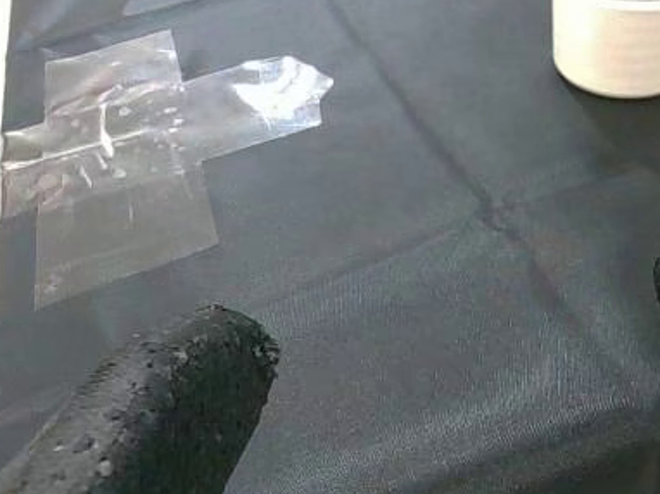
What distance is the point at (170,410) from the camera at?
=> 7.5 cm
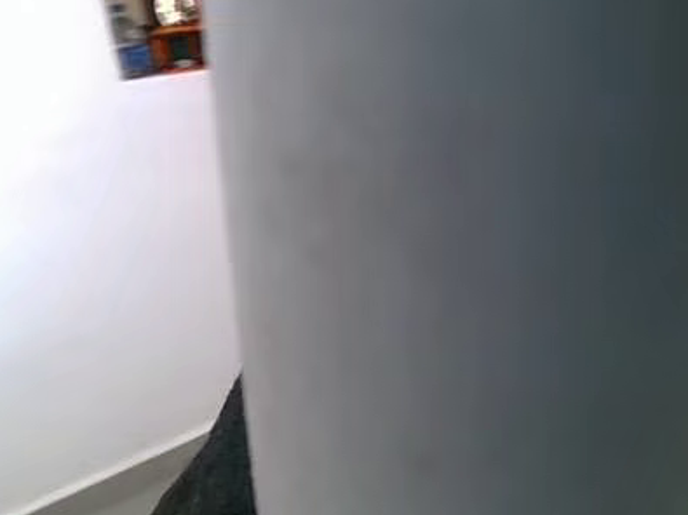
What distance is the point at (500,234) from the camera at?
=> 4.8 cm
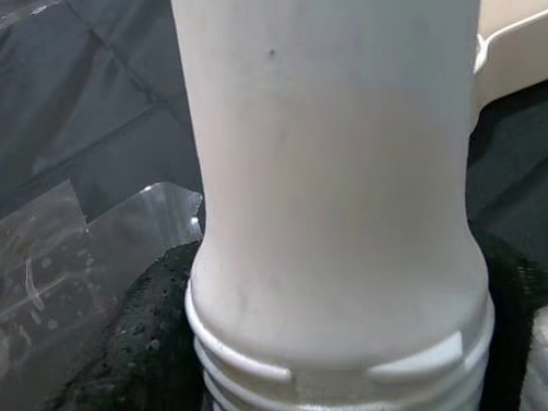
What distance is the point at (404,61) from the camera at?
=> 5.2 cm
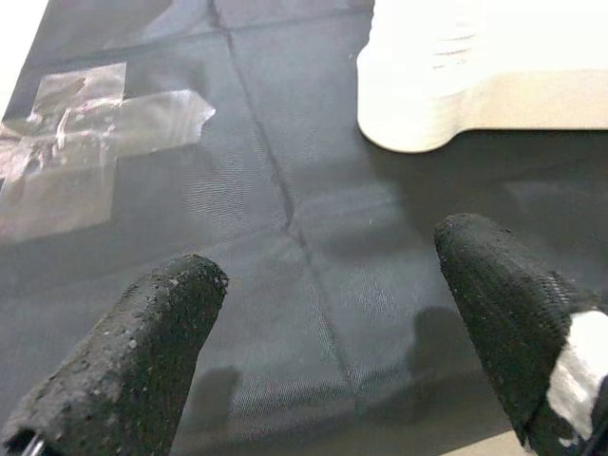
What distance is the point at (389,288) from the camera at?
=> 15.6 cm
